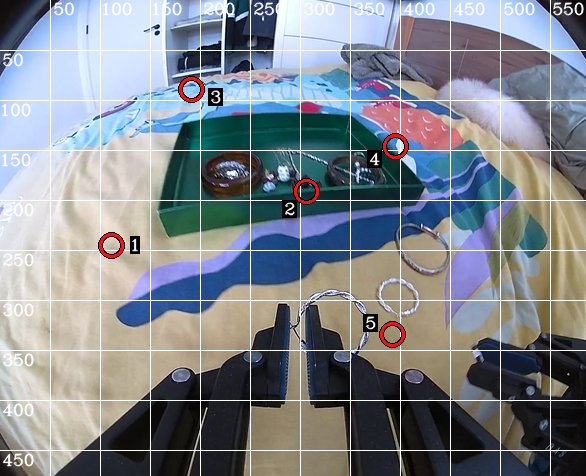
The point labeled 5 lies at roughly 16 cm from the camera.
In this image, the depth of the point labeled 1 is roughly 19 cm.
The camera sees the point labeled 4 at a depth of 34 cm.
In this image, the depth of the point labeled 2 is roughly 21 cm.
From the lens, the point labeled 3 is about 60 cm away.
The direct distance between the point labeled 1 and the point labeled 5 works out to 28 cm.
